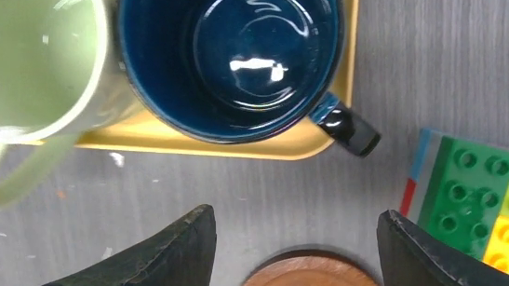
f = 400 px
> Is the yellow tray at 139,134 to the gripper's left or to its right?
Left.
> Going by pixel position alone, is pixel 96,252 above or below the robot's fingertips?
Below.
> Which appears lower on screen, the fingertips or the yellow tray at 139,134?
The fingertips.
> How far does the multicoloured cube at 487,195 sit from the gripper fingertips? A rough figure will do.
10 cm.
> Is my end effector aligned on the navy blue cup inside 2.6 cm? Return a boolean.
False
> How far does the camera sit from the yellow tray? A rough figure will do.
25 cm.
